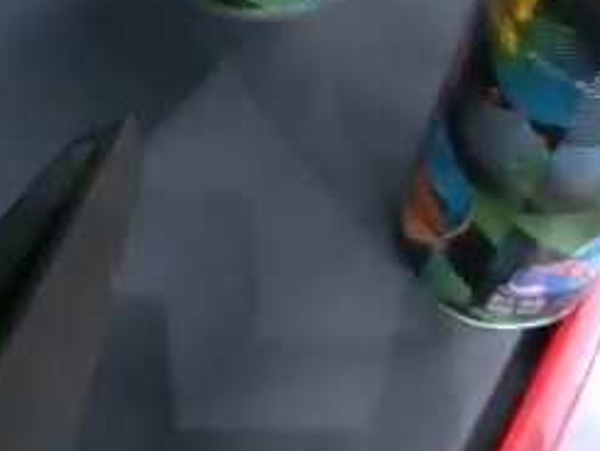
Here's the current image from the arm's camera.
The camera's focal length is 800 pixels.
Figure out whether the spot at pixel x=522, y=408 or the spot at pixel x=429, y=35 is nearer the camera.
The spot at pixel x=522, y=408.
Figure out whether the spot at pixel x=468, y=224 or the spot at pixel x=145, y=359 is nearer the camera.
The spot at pixel x=468, y=224.
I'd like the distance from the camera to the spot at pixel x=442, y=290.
231 mm.
